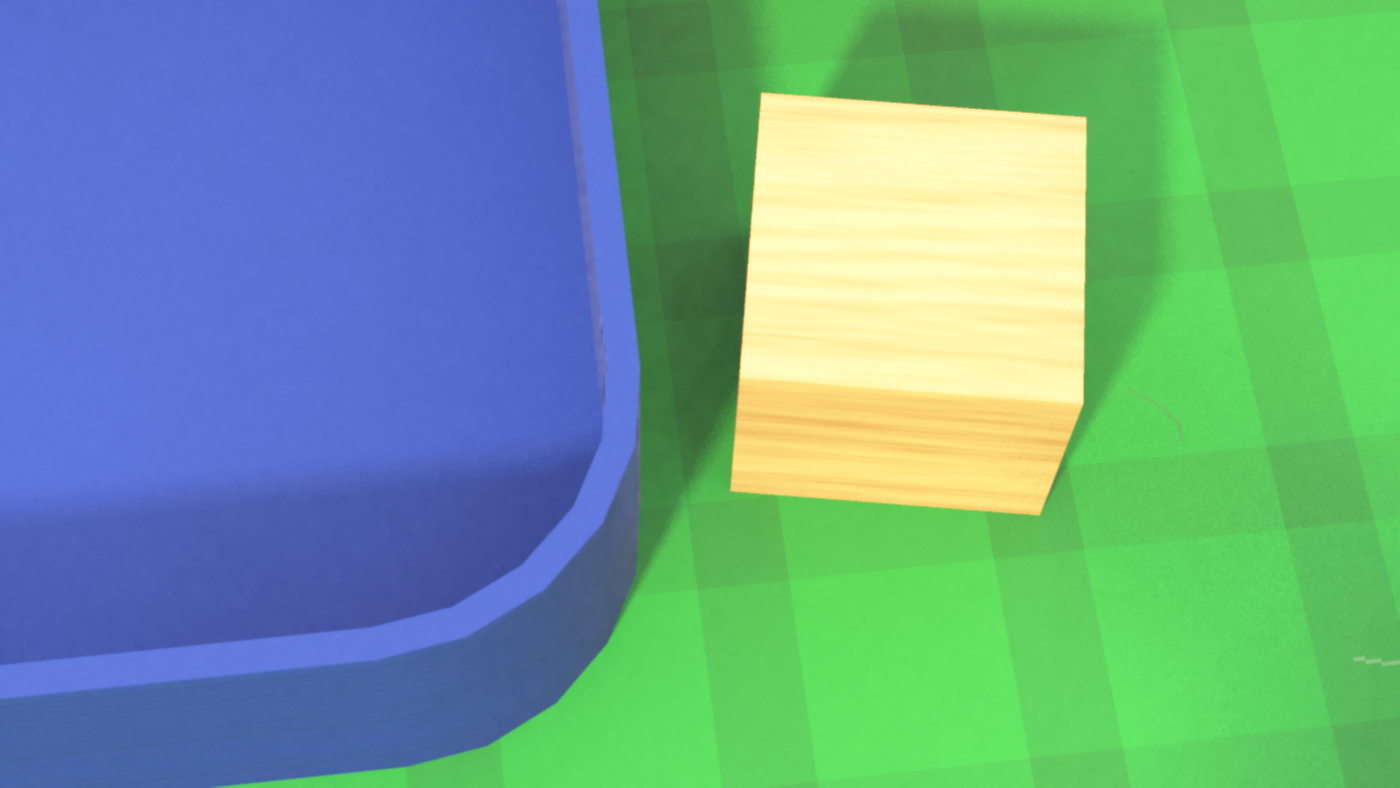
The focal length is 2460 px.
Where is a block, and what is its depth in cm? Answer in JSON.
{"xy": [912, 304], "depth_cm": 34.2}
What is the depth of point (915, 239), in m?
0.346
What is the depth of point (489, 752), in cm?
35.5
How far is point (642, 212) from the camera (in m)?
0.393
